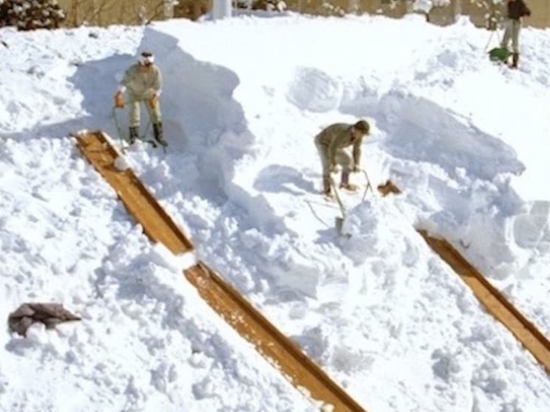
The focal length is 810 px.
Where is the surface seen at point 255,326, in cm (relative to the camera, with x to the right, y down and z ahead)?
(-16, 101, 686)

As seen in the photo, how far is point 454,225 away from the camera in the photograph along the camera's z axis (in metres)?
8.39

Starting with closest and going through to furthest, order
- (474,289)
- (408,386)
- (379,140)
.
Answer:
(408,386), (474,289), (379,140)

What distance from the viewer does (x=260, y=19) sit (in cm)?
1218

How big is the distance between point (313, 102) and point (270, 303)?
10.3 feet

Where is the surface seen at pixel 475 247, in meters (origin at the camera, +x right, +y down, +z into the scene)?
(2.06, 0.42, 8.21)

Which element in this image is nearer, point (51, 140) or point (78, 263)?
point (78, 263)

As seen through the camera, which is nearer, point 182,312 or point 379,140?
point 182,312

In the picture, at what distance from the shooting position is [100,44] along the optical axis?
1166cm

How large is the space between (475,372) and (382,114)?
3.88m

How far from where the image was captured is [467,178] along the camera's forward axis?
890 centimetres

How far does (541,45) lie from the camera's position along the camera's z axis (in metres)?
15.5

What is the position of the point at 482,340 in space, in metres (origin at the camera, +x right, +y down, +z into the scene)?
(1.90, 1.24, 7.25)

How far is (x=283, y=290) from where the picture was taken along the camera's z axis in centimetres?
729

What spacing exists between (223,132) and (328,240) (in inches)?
70.7

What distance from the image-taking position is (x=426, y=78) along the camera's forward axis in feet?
34.2

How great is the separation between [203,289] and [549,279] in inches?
146

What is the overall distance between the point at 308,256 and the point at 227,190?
4.07 ft

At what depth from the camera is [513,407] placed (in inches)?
258

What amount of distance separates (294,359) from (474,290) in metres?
2.22

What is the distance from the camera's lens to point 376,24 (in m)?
11.7

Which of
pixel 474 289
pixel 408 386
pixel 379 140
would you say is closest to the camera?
pixel 408 386

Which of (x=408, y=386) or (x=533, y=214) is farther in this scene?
(x=533, y=214)
